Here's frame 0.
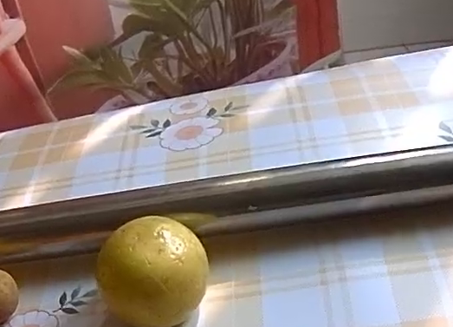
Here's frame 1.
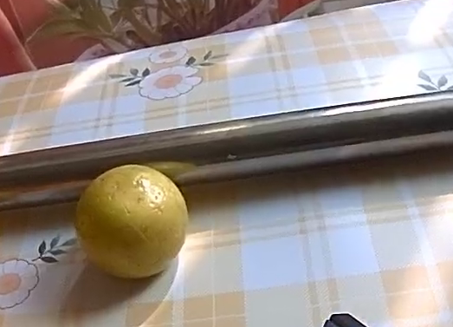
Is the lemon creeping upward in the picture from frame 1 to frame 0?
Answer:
No.
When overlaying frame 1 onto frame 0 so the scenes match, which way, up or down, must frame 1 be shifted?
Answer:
Down.
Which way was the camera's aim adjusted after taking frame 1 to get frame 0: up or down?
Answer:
Up.
